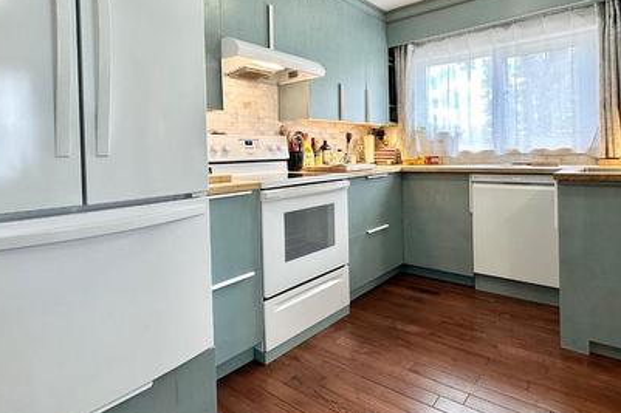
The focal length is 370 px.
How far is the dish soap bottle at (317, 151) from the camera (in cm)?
297.3
